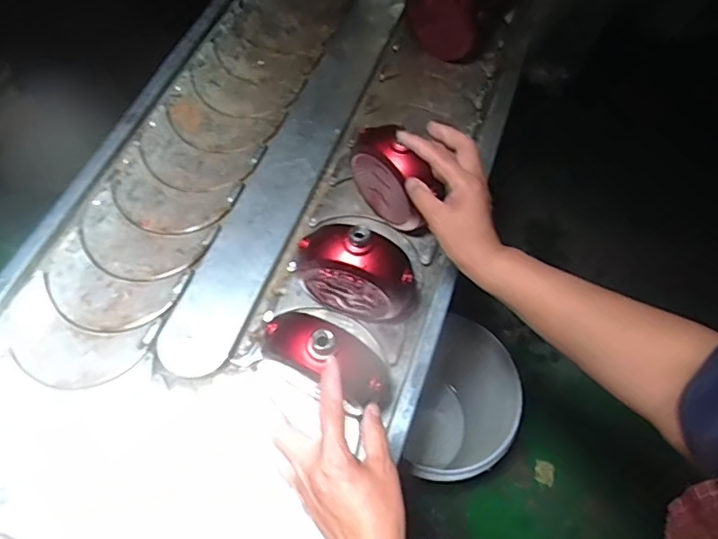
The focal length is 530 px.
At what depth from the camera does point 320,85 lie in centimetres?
84.5

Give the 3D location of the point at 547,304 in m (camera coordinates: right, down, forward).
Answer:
(0.165, 0.031, 0.462)

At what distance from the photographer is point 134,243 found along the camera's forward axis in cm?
70.7

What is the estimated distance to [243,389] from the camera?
0.625 metres

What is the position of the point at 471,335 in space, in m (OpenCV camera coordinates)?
(0.257, 0.150, 1.206)

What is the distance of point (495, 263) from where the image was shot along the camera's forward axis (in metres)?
0.487

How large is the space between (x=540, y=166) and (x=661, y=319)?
935mm

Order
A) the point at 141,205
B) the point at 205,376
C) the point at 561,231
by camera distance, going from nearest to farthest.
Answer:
the point at 205,376 → the point at 141,205 → the point at 561,231

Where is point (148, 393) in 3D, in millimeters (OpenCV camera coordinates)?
(-247, 146, 617)

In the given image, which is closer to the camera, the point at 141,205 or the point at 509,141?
the point at 141,205

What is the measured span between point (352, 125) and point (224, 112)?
0.655ft

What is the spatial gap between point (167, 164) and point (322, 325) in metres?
0.381

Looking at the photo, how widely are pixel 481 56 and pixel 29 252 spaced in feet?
2.467

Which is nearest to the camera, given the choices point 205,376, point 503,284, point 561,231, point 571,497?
point 503,284

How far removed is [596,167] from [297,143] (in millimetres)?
726

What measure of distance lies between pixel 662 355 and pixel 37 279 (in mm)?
695

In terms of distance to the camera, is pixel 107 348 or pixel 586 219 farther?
pixel 586 219

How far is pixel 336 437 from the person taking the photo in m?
0.399

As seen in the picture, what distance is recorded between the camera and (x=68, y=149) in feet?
5.078

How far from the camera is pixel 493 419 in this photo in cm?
126.3

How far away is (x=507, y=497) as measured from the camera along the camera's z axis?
129.6 cm

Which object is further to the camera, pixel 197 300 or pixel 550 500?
pixel 550 500

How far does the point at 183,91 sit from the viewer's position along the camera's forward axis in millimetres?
820
